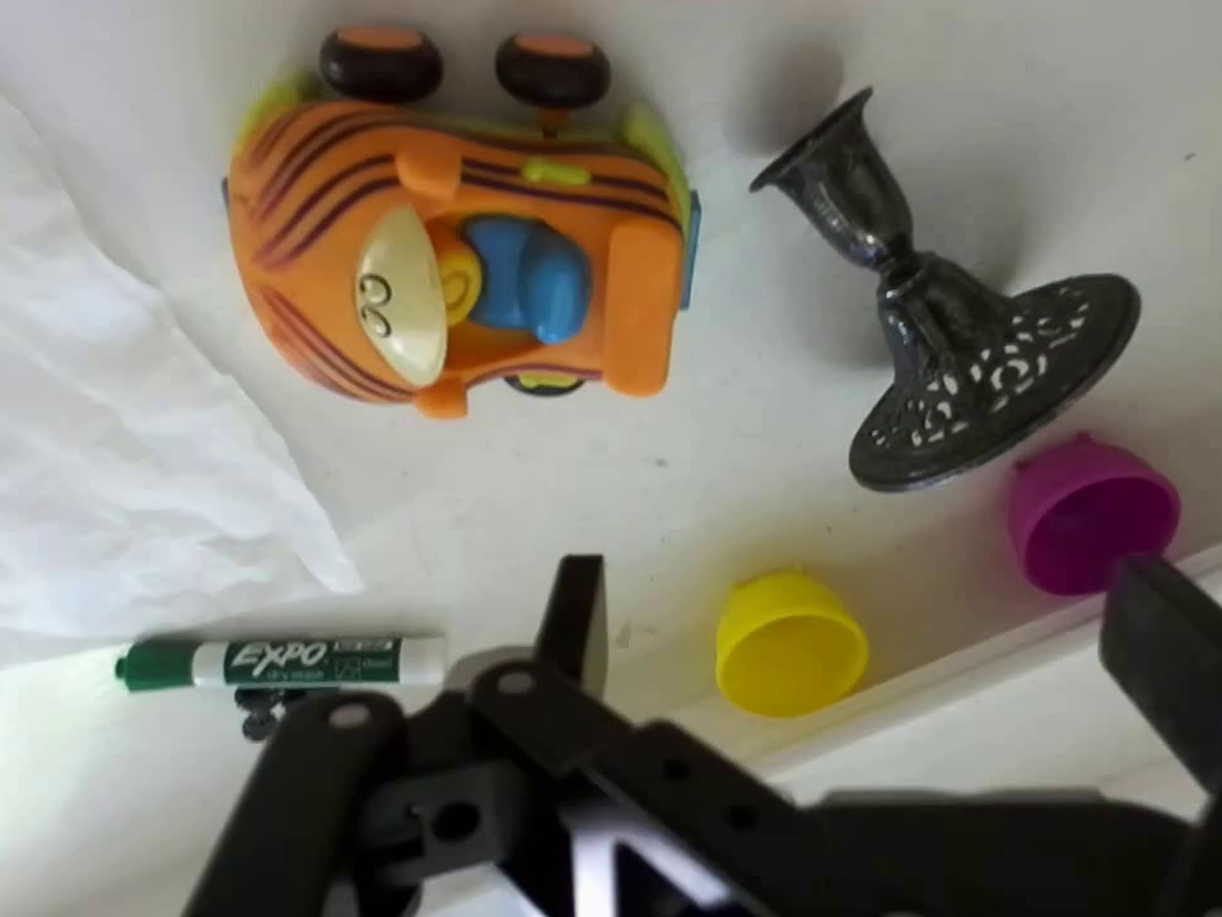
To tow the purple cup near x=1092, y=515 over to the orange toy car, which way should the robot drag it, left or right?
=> Left
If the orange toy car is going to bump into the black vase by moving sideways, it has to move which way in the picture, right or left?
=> Right
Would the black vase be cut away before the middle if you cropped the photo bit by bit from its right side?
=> Yes
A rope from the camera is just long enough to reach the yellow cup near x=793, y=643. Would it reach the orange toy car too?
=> Yes
